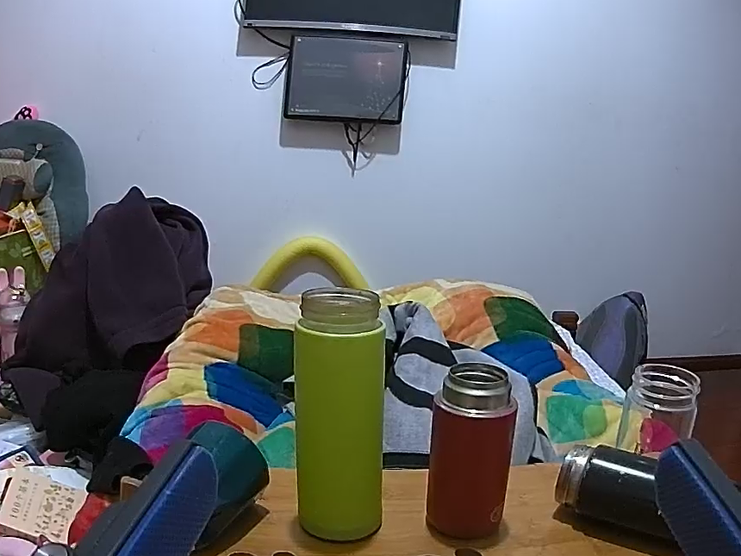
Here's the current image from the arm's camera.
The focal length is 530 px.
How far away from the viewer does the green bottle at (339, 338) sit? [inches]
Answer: about 13.1 inches
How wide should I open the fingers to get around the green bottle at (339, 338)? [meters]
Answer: about 0.060 meters
